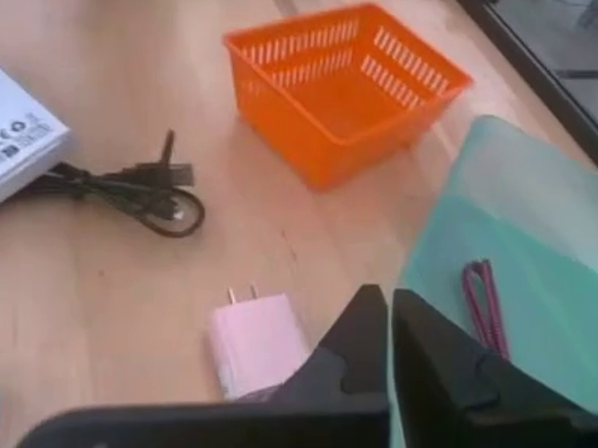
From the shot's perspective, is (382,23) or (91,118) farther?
(382,23)

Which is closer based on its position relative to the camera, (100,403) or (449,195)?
(100,403)

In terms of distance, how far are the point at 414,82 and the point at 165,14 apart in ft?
0.688

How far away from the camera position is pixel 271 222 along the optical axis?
1.005 feet

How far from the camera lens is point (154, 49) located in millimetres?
386

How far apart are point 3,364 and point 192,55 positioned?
25.8 centimetres

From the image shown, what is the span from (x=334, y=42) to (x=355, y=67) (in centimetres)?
3.5

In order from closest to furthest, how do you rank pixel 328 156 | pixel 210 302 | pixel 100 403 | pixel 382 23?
pixel 100 403 → pixel 210 302 → pixel 328 156 → pixel 382 23

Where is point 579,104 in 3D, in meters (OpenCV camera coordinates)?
(0.275, -0.118, 0.458)

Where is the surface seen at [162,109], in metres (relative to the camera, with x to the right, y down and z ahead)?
(-0.091, -0.077, 0.347)

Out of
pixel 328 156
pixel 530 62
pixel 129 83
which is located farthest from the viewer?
pixel 530 62

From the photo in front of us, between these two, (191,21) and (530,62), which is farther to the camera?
(530,62)

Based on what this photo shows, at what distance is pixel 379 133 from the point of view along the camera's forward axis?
30.4cm

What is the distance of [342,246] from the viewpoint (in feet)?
1.008

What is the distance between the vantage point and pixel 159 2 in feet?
1.395

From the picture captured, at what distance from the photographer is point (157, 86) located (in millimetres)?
360

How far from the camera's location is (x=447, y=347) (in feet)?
0.242

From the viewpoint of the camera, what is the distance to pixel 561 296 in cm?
32.2

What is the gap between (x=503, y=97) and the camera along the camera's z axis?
1.537 ft

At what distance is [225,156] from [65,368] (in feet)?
0.529

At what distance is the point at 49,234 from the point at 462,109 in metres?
0.343

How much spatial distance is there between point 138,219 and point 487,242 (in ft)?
0.751

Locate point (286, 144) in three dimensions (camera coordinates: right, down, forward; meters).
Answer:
(-0.007, -0.052, 0.326)
